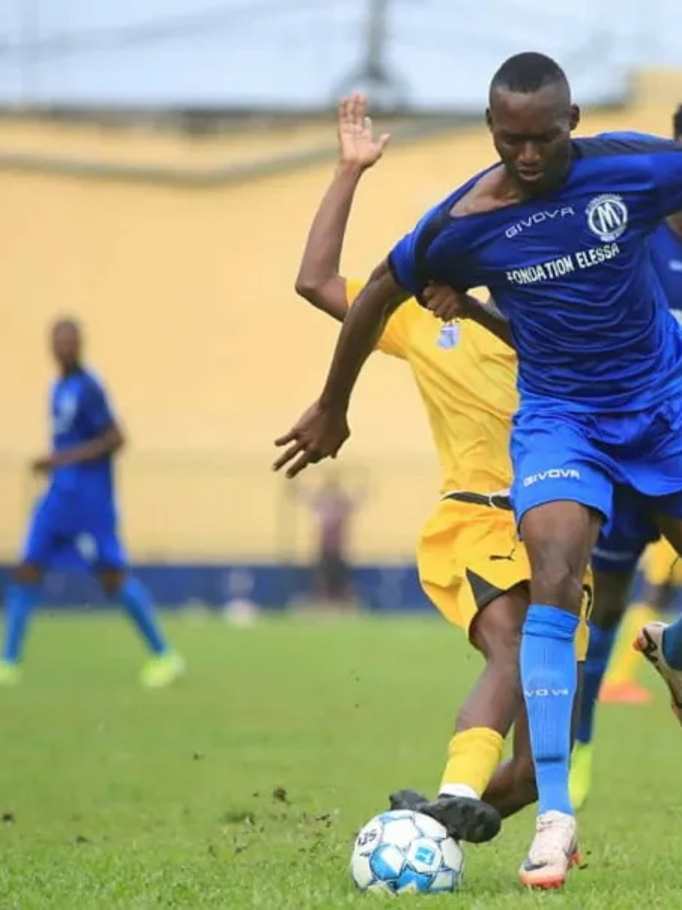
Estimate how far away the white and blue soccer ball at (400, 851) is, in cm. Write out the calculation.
Opposite edges: (350, 855), (463, 854)
Real size ≈ 31.5 cm
Size in the image = √((463 − 350)² + (855 − 854)²) = 113 px
Focal length ≈ 4520 px
Distance from the camera = focal length × real size / size in the image = 4520 × 31.5 / 113 = 1260.0 cm
